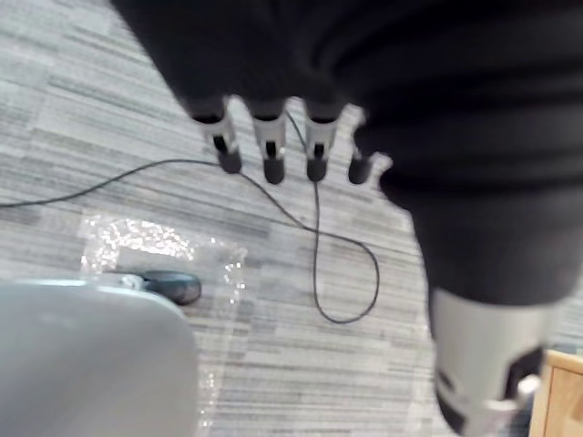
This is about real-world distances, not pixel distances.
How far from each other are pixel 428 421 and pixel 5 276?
103.4 cm

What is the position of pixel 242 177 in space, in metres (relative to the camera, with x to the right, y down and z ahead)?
(-0.135, -0.118, 0.658)

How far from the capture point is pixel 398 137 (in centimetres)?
5.4

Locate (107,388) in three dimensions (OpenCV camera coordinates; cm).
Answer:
(-11.0, 9.2, 15.7)

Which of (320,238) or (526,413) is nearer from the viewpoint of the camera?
(320,238)

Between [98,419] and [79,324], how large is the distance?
5.5 cm

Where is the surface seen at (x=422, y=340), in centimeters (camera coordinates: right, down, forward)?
(34.0, 31.4, 76.4)

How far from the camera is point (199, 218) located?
24.51 inches

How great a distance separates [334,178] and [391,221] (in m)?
0.198

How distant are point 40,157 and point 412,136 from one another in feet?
2.420

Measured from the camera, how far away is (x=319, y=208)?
70.1cm

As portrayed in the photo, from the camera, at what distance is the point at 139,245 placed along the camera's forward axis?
0.583 metres

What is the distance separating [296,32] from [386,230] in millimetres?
734

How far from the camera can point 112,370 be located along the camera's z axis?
158mm

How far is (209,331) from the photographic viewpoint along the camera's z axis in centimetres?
61.0

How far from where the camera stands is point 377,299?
734 mm

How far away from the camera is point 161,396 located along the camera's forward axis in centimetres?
17.0

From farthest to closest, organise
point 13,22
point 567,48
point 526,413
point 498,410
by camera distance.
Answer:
point 526,413, point 13,22, point 498,410, point 567,48

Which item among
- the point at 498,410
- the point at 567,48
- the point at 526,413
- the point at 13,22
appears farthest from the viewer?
the point at 526,413

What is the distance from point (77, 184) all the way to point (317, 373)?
67.6 cm

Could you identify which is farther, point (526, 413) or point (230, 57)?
point (526, 413)

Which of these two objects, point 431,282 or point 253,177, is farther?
point 253,177

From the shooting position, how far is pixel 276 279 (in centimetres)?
66.5
